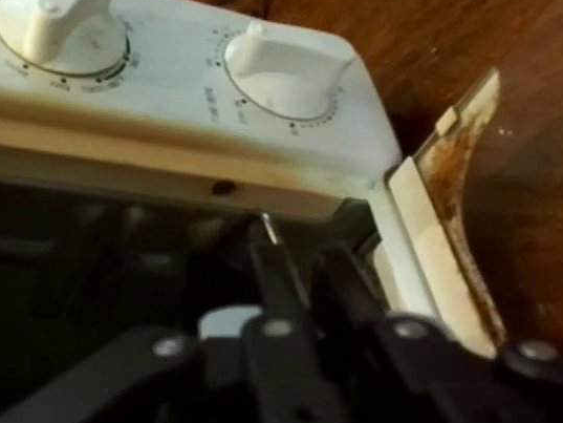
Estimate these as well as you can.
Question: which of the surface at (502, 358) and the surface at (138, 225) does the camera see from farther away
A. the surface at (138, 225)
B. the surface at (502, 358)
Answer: A

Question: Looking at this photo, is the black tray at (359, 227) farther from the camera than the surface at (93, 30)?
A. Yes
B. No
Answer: A

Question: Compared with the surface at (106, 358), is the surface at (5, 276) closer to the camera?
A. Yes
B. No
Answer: B

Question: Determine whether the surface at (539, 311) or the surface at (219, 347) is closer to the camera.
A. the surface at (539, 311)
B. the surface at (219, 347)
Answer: B

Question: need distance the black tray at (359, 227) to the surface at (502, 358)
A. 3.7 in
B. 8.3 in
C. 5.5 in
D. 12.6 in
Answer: C

